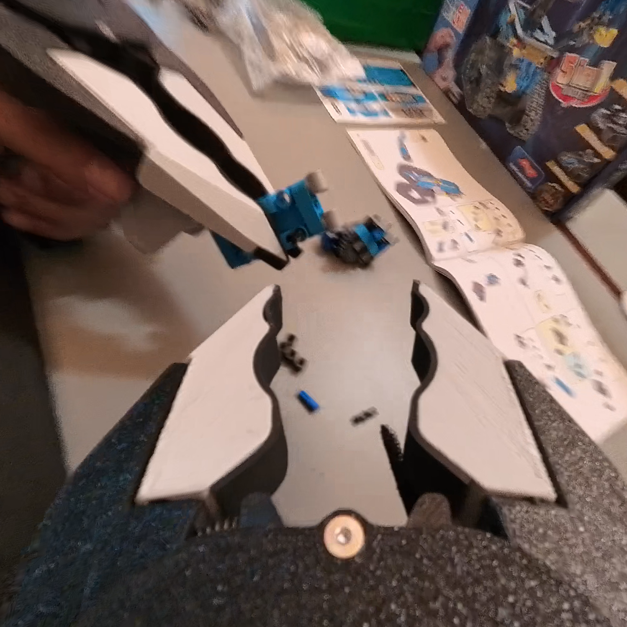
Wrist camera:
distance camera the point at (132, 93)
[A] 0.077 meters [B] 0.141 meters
[B]

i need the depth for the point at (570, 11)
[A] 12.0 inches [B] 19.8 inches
[A]

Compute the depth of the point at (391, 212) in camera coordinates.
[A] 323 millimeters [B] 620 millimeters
[A]

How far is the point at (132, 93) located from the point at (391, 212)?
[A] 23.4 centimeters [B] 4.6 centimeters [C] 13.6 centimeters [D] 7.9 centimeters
[A]

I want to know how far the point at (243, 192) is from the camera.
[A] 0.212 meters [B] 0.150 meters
[B]

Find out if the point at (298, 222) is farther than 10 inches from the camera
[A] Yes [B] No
[B]

